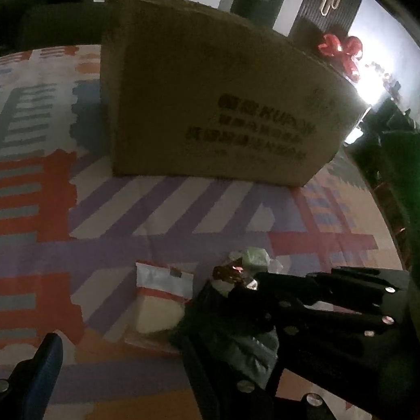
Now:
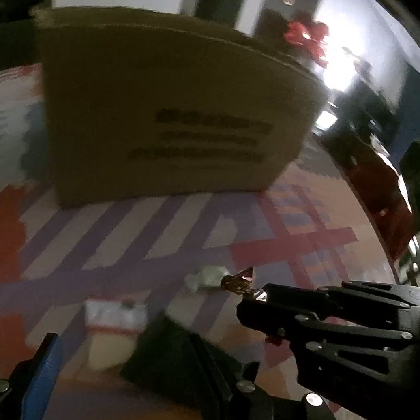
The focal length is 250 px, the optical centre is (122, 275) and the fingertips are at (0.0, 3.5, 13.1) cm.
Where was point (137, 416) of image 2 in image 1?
[178, 385]
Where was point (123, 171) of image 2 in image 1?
[180, 148]
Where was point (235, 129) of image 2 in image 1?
[284, 125]
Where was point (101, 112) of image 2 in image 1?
[173, 88]
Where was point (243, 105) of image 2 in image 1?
[293, 104]
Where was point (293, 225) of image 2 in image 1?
[323, 224]
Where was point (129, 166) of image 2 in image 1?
[185, 144]
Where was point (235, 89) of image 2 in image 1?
[289, 89]
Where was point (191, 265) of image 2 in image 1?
[235, 244]
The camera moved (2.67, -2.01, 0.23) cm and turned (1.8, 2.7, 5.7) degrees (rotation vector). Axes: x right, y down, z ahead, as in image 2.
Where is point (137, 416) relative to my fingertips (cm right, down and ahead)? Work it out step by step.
Same point in image 1: (178, 385)
Lens distortion: too large to triangulate
Depth by eye ≈ 14.7 cm
Right of the camera ≈ 1.0 cm
Down from the camera ≈ 9.4 cm
From the fingertips = (right, down, depth) - fingertips = (1.0, 9.4, 14.7) - (0.0, 3.5, 13.1) = (1.0, 5.9, 1.6) cm
Is that point where the fingertips would close? no
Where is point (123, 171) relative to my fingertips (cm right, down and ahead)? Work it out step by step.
Same point in image 1: (180, 148)
Lens distortion: too large to triangulate
Depth by eye ≈ 18.0 cm
Right of the camera ≈ 0.1 cm
Down from the camera ≈ -8.0 cm
From the fingertips = (right, down, depth) - fingertips = (0.1, -8.0, 18.0) - (0.0, 3.5, 13.1) = (0.1, -11.5, 4.9) cm
Is that point where the fingertips would close? no
